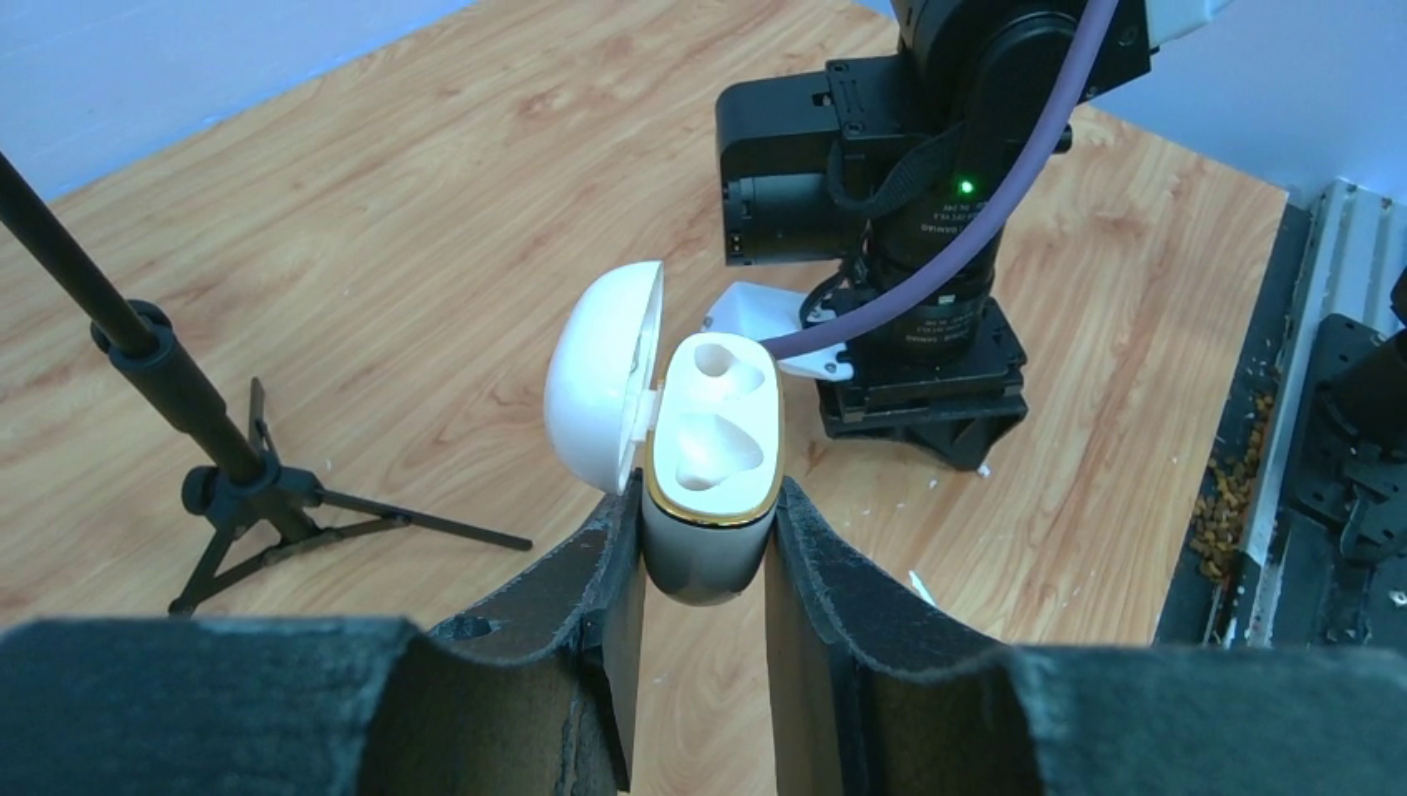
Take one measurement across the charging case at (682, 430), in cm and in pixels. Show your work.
Actual size ≈ 4.9 cm
Opposite edges: (581, 297), (765, 539)
Size in pixels = √((765 - 581)² + (539 - 297)²) = 304 px
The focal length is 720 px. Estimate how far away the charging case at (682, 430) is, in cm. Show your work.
Distance from the camera = focal length · actual size / size in pixels = 720 · 4.9 / 304 = 11.6 cm
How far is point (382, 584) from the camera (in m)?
0.35
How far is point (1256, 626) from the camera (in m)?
0.39
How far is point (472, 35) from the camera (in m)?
0.63
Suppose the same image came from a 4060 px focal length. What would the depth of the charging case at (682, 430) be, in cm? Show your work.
Distance from the camera = focal length · actual size / size in pixels = 4060 · 4.9 / 304 = 65.4 cm
